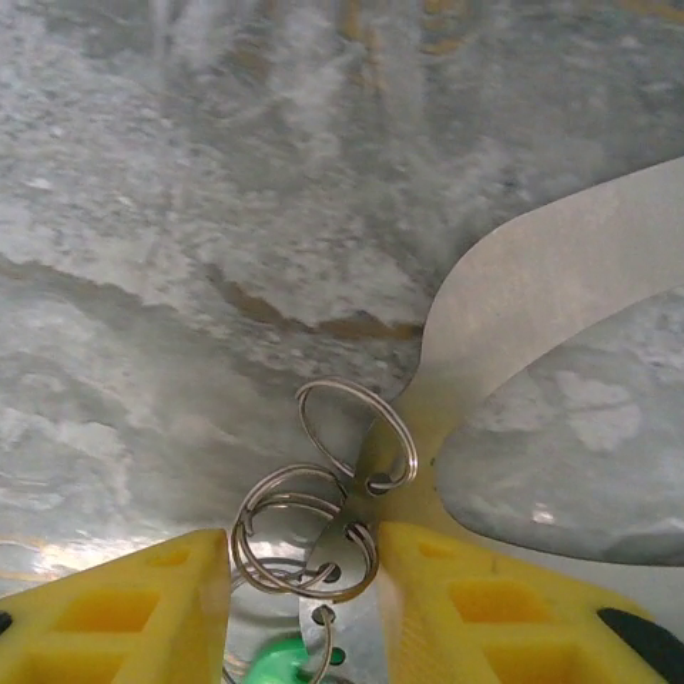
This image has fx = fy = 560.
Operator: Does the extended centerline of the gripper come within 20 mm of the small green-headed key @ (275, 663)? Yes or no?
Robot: no
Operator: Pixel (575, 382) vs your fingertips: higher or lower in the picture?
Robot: higher
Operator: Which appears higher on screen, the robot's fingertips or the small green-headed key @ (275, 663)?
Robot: the robot's fingertips
